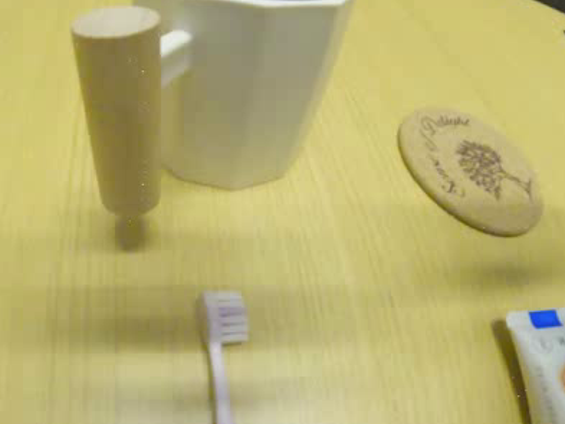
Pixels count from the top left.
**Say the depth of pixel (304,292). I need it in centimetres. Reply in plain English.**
That's 17.6 cm.

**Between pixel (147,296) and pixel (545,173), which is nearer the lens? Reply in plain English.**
Pixel (147,296) is closer.

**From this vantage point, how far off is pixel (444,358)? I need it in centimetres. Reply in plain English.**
Roughly 17.3 cm from the viewpoint.

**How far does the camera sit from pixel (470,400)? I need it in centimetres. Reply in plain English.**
That's 16.4 cm.

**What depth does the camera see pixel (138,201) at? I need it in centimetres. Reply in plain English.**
About 14.8 cm.

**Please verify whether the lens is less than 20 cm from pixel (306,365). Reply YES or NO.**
YES

